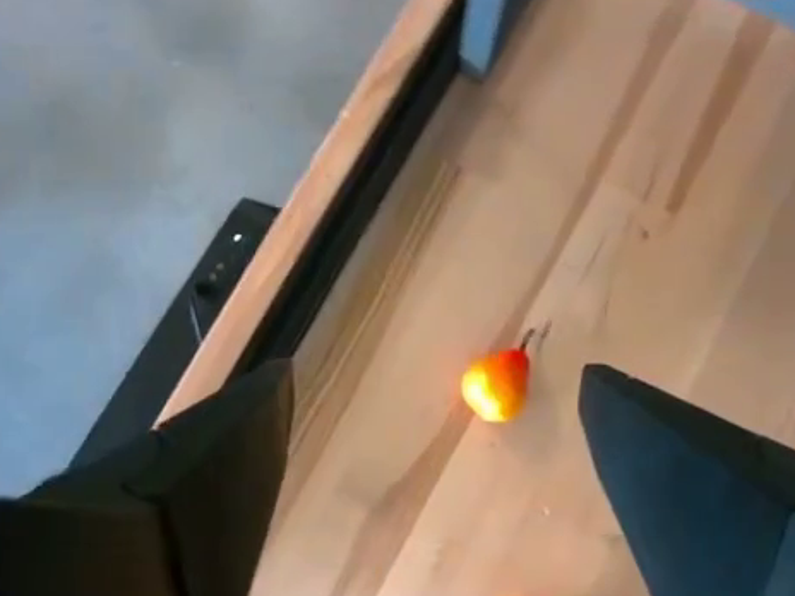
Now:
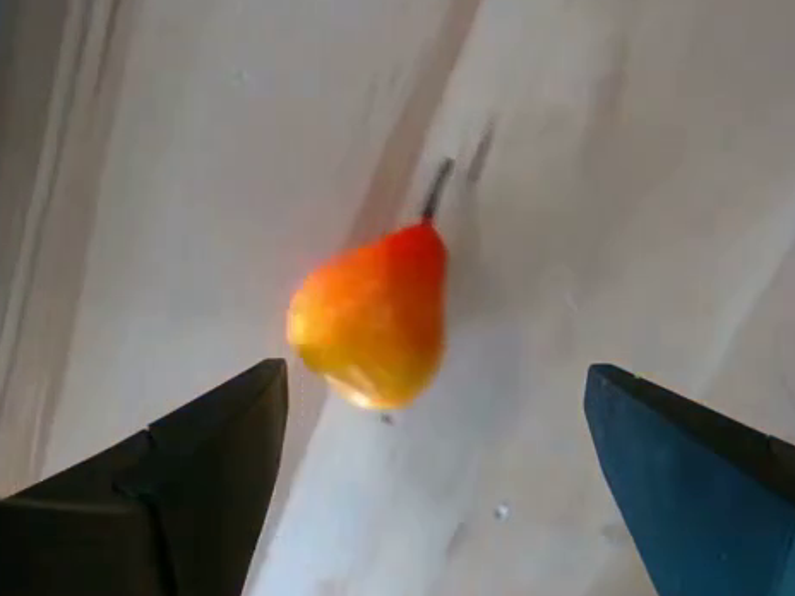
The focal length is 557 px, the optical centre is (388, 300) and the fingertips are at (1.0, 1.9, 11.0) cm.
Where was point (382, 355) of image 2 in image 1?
[499, 395]
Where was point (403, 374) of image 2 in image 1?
[507, 406]
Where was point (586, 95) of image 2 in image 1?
[594, 310]
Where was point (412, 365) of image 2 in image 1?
[512, 402]
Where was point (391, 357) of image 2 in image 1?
[503, 397]
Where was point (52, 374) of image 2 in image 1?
[349, 393]
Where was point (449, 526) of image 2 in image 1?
[518, 514]
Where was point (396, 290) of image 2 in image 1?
[509, 369]
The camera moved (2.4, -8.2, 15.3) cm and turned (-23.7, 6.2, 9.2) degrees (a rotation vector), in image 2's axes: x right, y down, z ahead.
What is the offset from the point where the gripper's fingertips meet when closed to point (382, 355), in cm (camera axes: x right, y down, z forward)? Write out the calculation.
Match in image 1: (499, 395)
Lens distortion: small
Without the rotation = (499, 395) rotated by (23.7, -6.2, -9.2) degrees = (433, 148)
Parallax in y = 148 − 355 = -207 px
Pixels from centre = 148 − 300 = -152 px
Depth = (focal length × move down − pixels from centre × move ahead) / parallax = (557 × (-8.2) − (-152) × 15.3) / (-207) = (-4567.4 − (-2325.6)) / (-207) = -2241.8 / (-207) = 10.8 cm
Right of the camera = (x − centre x) × depth / focal length = (382 − 388) × 10.8 / 557 = -0.1 cm
Down from the camera = (y − centre y) × depth / focal length = (355 − 300) × 10.8 / 557 = 1.1 cm
Offset = (right, down, depth) − fingertips = (-0.1, 1.1, 10.8) − (1.0, 1.9, 11.0) = (-1.1, -0.8, -0.2) cm
Between the fingers? yes
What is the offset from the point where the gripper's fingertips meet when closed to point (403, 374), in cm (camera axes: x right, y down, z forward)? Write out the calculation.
Match in image 1: (507, 406)
Lens distortion: small
Without the rotation = (507, 406) rotated by (23.7, -6.2, -9.2) degrees = (442, 157)
Parallax in y = 157 − 374 = -217 px
Pixels from centre = 157 − 300 = -143 px
Depth = (focal length × move down − pixels from centre × move ahead) / parallax = (557 × (-8.2) − (-143) × 15.3) / (-217) = (-4567.4 − (-2187.9)) / (-217) = -2379.5 / (-217) = 11.0 cm
Right of the camera = (x − centre x) × depth / focal length = (403 − 388) × 11.0 / 557 = 0.3 cm
Down from the camera = (y − centre y) × depth / focal length = (374 − 300) × 11.0 / 557 = 1.5 cm
Offset = (right, down, depth) − fingertips = (0.3, 1.5, 11.0) − (1.0, 1.9, 11.0) = (-0.7, -0.4, 0.0) cm
Between the fingers? yes
